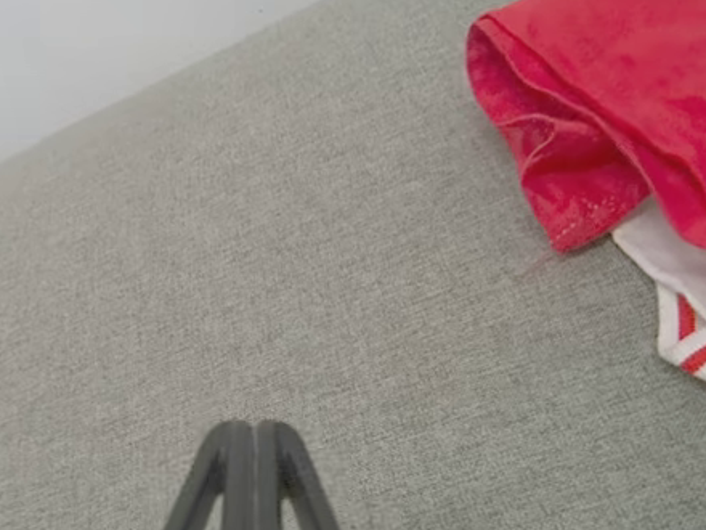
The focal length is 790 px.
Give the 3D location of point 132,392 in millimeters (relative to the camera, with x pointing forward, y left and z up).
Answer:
(253, 73, -42)

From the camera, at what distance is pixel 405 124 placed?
0.30m

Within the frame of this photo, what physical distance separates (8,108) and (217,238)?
432mm

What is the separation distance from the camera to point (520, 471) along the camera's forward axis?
198mm

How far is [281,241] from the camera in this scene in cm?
27.9

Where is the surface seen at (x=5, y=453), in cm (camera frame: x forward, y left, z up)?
(25.4, 11.8, -6.5)

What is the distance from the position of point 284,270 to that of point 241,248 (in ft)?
0.08

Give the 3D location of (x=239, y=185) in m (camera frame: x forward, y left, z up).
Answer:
(0.311, 0.045, 0.031)

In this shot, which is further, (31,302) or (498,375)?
(31,302)

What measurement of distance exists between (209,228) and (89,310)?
0.181 feet

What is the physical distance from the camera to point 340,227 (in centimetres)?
27.4

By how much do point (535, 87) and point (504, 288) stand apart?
0.197ft

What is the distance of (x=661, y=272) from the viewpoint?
8.67 inches

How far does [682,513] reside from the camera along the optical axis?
0.592ft

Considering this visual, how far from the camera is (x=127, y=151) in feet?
1.23

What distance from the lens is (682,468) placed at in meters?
0.19

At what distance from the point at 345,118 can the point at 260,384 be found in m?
0.13

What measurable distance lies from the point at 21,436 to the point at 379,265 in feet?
0.44

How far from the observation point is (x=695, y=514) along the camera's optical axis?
0.590 ft

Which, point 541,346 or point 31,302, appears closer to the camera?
point 541,346

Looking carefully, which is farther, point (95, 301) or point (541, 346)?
point (95, 301)
